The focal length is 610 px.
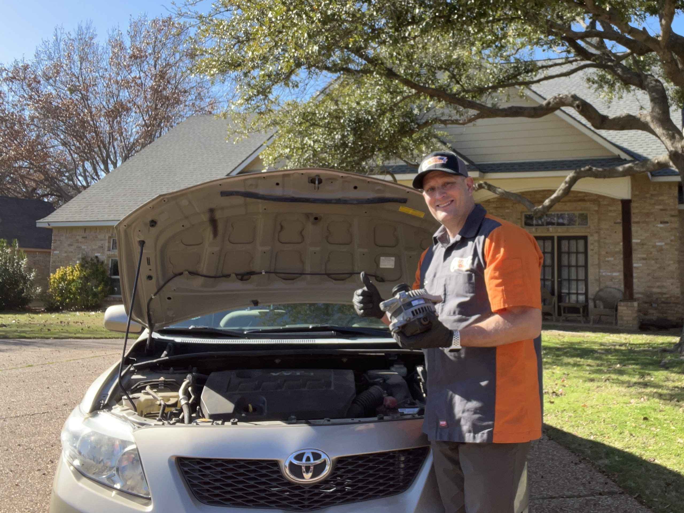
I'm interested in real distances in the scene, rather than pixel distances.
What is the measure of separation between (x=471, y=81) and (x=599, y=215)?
593cm

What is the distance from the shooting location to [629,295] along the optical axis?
46.6ft

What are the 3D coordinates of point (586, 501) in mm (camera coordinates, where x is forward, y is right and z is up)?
(3971, 1589, -1595)

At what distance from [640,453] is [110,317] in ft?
13.5

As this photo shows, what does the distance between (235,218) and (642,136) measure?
15002 mm

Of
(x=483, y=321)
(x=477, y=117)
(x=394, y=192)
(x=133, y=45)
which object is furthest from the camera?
(x=133, y=45)

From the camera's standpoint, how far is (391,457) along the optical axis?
8.50 feet

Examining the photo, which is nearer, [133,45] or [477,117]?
[477,117]

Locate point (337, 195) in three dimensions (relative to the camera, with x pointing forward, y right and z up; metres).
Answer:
(3.52, -0.03, 0.35)

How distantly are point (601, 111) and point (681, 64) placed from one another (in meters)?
7.26

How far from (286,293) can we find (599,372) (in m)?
5.66

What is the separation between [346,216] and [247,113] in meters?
8.42

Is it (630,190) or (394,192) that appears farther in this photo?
(630,190)

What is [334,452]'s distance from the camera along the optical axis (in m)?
2.50

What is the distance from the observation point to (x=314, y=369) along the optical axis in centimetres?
362

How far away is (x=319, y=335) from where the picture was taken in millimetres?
3748

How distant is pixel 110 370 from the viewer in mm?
3449

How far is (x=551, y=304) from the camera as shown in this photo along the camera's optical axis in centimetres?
1548

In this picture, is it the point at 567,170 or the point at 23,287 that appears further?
the point at 23,287

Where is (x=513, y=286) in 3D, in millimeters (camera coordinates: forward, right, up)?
(2246, 631, -110)

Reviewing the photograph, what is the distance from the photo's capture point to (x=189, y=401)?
3146 millimetres

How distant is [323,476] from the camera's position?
2.45 meters

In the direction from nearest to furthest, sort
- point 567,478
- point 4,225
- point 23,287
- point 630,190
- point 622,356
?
point 567,478 < point 622,356 < point 630,190 < point 23,287 < point 4,225
